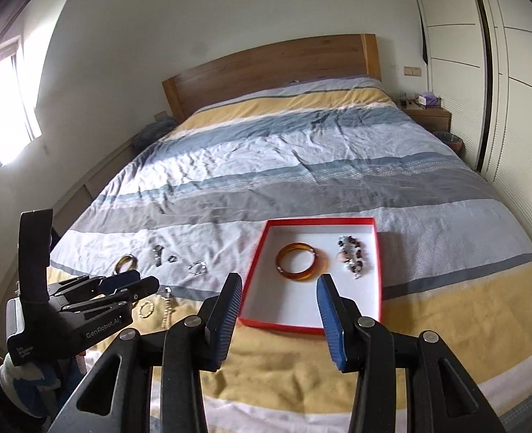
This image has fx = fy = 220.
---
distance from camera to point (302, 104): 124 cm.
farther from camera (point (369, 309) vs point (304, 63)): Point (304, 63).
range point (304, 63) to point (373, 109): 78 cm.
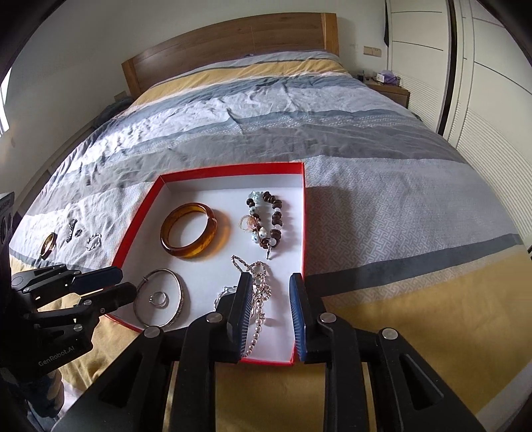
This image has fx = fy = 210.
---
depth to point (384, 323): 14 cm.
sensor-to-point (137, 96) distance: 131 cm.
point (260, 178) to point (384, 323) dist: 21 cm.
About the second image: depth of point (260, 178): 25 cm.
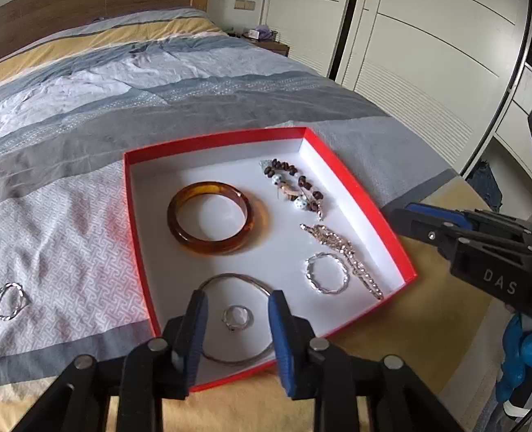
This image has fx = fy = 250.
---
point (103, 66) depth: 52 cm.
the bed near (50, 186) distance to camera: 20 cm.
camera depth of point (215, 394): 13 cm.
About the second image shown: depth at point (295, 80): 78 cm.
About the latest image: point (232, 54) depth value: 68 cm.
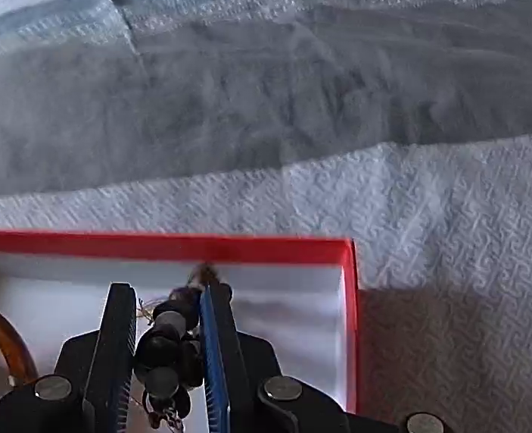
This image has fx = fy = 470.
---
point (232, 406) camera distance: 7 cm.
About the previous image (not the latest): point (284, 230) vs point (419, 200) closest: Point (284, 230).
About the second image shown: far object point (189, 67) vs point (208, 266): Point (189, 67).
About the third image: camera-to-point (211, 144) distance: 24 cm.
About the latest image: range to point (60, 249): 16 cm.
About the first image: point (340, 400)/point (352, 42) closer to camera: Point (340, 400).
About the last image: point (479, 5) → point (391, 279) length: 25 cm.
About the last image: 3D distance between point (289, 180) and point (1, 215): 15 cm.
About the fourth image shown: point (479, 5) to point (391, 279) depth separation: 13 cm.
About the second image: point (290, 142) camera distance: 34 cm.
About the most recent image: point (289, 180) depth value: 21 cm.
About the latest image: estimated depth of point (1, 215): 21 cm.
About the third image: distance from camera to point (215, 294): 18 cm.
